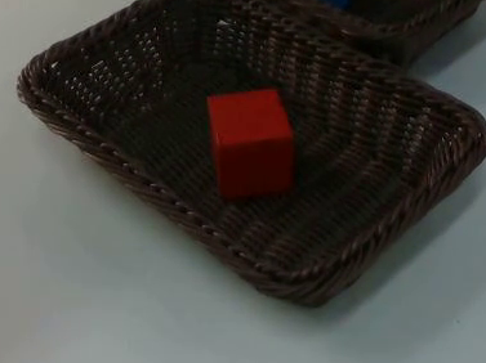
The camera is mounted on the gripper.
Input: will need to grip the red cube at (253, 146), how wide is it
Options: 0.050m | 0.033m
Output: 0.050m
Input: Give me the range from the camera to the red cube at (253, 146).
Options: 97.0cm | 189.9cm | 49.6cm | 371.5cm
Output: 49.6cm
